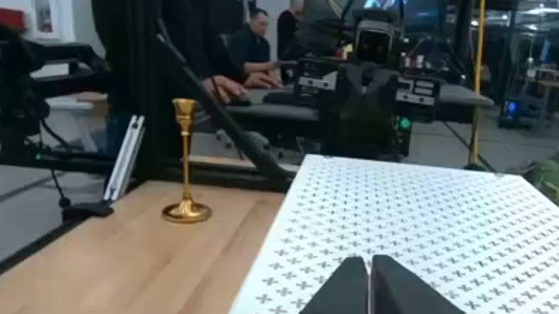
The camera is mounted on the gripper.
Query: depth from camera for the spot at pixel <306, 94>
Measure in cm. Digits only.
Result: 60.2
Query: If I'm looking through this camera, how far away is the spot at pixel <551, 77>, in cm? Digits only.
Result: 431.5
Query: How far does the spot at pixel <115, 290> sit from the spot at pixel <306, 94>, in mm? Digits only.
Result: 323
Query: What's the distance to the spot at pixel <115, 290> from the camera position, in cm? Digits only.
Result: 46.7
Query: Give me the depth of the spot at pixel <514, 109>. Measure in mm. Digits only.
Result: 4442
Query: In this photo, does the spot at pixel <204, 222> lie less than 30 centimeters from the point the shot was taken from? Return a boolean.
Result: false
